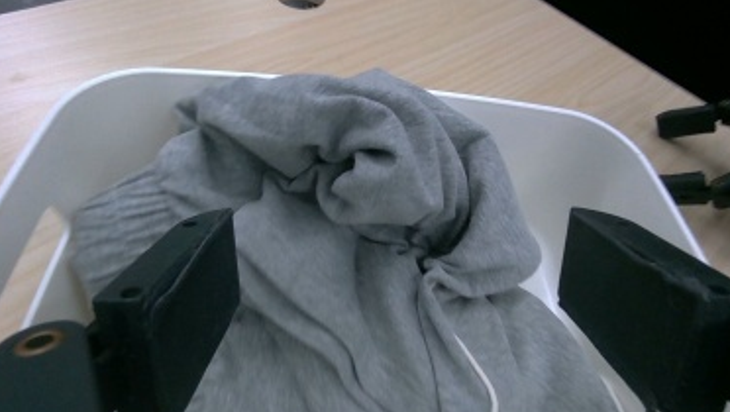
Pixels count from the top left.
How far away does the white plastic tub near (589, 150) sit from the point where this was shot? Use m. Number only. 0.241
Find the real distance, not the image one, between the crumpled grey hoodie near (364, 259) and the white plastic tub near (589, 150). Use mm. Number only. 147
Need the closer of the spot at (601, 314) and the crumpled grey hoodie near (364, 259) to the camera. spot at (601, 314)
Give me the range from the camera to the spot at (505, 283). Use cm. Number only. 19.7
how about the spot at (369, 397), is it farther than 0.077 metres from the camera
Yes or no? yes
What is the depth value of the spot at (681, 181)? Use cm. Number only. 30.1
